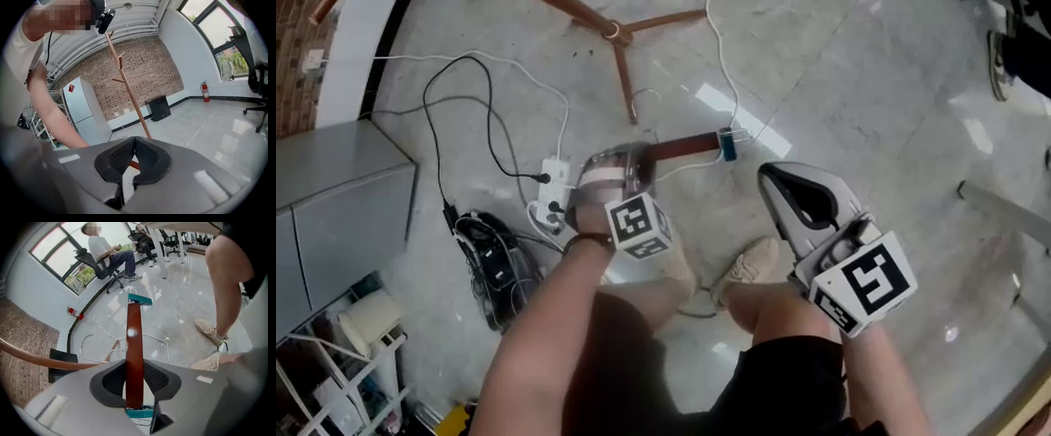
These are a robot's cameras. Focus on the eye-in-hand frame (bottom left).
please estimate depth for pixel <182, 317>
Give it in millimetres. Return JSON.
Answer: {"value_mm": 447}
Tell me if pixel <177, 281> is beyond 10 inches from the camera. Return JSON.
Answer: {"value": true}
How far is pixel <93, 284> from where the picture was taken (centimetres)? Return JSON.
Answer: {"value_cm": 121.3}
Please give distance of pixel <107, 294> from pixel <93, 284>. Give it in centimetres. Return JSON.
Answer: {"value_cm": 55.3}
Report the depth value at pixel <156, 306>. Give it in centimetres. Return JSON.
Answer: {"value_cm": 58.9}
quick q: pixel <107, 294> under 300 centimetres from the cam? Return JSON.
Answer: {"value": true}
